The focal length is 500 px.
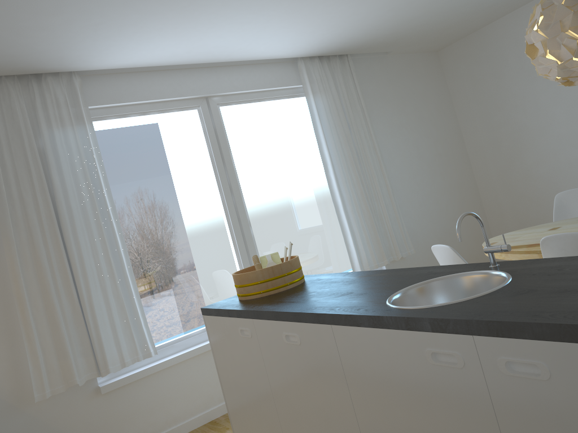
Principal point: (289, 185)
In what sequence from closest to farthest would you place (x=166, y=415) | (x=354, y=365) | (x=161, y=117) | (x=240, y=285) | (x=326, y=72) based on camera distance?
1. (x=354, y=365)
2. (x=240, y=285)
3. (x=166, y=415)
4. (x=161, y=117)
5. (x=326, y=72)

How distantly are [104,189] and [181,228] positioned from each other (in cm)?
68

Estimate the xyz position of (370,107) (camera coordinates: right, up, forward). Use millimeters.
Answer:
(840, 801, 5148)

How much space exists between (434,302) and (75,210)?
2.55m

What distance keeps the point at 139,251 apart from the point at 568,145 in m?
4.11

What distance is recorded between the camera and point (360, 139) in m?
4.88

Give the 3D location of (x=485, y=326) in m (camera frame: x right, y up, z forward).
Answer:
(0.48, -0.34, 1.21)

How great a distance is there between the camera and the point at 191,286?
3.90 metres

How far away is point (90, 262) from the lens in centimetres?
337

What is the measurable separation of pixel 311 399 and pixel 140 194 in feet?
7.76

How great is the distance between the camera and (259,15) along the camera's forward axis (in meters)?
3.47

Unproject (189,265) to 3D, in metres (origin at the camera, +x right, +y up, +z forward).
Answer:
(-0.78, -0.64, 3.92)

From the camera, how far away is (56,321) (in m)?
3.19

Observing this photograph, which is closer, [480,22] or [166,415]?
[166,415]

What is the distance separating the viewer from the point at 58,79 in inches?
139

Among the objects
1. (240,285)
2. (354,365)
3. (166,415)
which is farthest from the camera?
(166,415)

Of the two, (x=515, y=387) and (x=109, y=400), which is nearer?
(x=515, y=387)

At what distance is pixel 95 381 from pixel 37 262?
88cm

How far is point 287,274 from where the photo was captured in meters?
2.58

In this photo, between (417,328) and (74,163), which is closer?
(417,328)

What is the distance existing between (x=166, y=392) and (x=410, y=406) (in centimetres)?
254

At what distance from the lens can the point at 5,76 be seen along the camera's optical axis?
132 inches

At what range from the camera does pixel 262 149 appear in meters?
4.48
